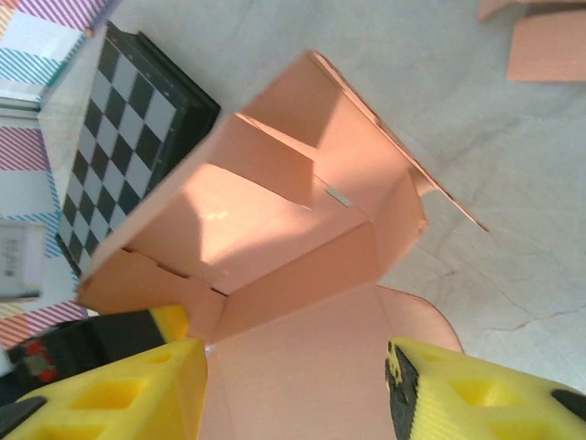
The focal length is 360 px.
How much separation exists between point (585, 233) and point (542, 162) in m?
0.049

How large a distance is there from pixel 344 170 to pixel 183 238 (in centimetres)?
11.2

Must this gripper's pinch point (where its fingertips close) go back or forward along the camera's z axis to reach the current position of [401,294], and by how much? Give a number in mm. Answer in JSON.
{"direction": "forward", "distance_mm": 80}

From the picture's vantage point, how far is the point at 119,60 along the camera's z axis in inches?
16.29

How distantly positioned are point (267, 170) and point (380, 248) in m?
0.080

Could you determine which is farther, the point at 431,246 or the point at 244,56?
the point at 244,56

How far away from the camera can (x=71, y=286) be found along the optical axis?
681 millimetres

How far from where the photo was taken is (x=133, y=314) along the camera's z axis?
21.7 cm

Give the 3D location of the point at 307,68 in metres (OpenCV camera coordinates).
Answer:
(0.007, -0.060, 0.141)

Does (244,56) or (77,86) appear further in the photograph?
(77,86)

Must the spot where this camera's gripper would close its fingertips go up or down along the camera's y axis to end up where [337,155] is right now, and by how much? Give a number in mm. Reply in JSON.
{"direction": "up", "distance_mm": 66}

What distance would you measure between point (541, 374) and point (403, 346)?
224 mm

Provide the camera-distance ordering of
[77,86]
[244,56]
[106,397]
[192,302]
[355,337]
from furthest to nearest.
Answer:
1. [77,86]
2. [244,56]
3. [192,302]
4. [355,337]
5. [106,397]

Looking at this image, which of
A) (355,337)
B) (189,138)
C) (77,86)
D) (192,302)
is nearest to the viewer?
(355,337)

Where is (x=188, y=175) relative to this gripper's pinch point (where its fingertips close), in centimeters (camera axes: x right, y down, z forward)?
(-4.2, -5.3, 5.1)

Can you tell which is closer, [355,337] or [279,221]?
[355,337]

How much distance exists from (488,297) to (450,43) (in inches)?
7.04

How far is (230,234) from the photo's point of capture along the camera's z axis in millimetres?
226

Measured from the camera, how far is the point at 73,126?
1.938ft

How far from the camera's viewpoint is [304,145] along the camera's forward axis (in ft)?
0.547

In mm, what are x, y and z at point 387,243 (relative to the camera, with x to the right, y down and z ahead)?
(50, 11, 183)

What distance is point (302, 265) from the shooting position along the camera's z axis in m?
0.231

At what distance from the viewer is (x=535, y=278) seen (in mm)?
234

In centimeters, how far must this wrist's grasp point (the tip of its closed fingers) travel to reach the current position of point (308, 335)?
12.0

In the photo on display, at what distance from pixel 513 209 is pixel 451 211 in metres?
0.038

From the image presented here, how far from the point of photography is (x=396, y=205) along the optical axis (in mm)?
180

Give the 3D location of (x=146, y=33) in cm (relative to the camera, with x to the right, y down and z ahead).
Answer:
(-17.8, -23.4, 44.4)
